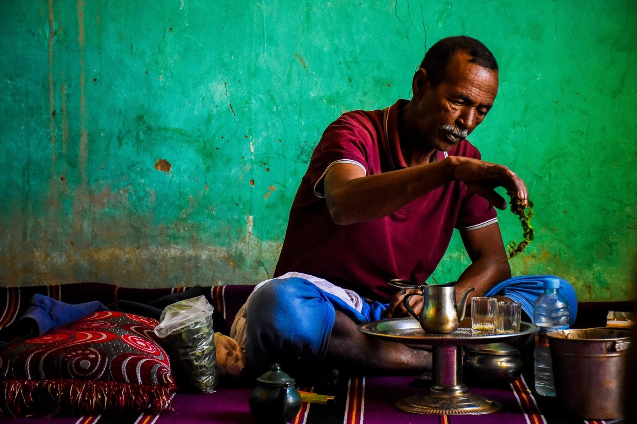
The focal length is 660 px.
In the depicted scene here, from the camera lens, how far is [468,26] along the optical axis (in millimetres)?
4223

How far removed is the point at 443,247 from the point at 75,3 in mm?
2727

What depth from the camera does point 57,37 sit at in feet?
13.5

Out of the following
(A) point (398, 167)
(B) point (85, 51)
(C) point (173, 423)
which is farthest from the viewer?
(B) point (85, 51)

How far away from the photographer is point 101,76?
4113 millimetres

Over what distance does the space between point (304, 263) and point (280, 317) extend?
0.48 meters

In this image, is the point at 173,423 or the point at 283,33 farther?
the point at 283,33

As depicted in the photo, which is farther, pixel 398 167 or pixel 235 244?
pixel 235 244

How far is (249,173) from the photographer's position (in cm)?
418

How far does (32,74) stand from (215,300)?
1.84m

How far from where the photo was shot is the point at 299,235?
3092 millimetres

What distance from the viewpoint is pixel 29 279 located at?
4.10m

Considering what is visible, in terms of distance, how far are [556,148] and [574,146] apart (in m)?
0.12

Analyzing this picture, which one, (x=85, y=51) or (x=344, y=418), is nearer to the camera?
(x=344, y=418)

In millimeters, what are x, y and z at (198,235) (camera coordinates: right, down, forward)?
(-763, 149, 4176)

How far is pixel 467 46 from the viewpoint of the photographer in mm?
2922

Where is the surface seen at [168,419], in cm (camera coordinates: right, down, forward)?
(-51, 71, 224)

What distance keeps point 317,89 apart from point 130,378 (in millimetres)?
2378

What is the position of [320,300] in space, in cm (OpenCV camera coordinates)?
(1, 36, 266)

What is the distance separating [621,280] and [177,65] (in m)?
3.16

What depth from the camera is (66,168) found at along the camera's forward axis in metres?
4.11

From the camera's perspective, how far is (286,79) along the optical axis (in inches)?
165

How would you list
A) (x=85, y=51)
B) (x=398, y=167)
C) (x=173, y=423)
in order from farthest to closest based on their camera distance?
(x=85, y=51)
(x=398, y=167)
(x=173, y=423)
